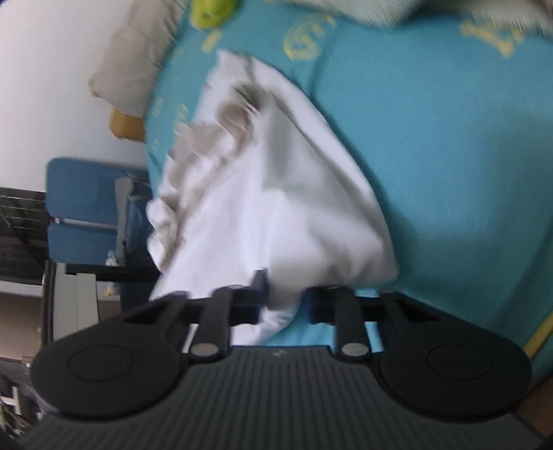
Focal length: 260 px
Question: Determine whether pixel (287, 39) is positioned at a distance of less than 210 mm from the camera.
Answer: No.

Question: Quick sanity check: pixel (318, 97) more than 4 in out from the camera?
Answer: Yes.

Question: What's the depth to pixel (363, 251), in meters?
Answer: 0.120 m.

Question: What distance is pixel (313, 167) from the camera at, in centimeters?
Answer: 15.4 cm.

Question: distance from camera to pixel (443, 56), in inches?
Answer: 4.9 in.

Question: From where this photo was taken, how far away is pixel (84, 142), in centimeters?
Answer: 100.9 cm.

